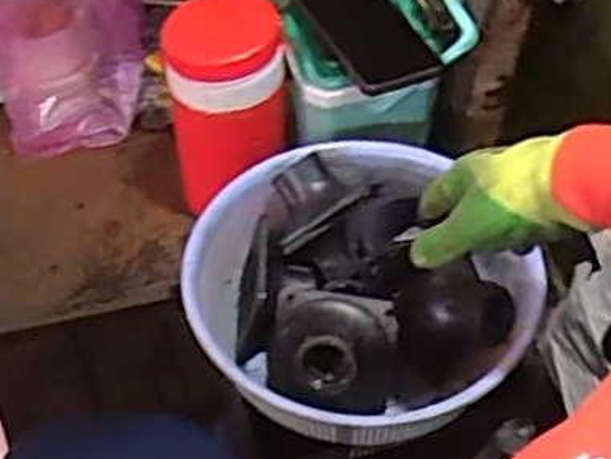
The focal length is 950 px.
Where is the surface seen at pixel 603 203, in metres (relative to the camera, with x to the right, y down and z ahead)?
(0.162, -0.014, 0.543)

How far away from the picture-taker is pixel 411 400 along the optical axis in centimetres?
72.4

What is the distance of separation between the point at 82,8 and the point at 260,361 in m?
0.430

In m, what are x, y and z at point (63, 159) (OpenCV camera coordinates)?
(-0.260, -0.075, 0.996)

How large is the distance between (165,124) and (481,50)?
34.3cm

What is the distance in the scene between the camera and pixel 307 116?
867 millimetres

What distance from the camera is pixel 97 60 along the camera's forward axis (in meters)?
1.000

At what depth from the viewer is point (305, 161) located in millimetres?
774

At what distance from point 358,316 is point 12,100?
1.588 ft

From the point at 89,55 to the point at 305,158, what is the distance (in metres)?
0.338

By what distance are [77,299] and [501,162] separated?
0.450 metres

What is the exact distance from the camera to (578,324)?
3.612 feet

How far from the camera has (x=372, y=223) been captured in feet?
2.549

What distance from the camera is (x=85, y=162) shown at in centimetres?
99.7

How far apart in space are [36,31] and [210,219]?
33.6cm

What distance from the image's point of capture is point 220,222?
2.493 ft

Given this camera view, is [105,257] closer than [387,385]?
No

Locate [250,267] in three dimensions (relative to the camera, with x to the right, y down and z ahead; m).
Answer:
(-0.046, 0.031, 0.783)

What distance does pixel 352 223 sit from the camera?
2.533 feet
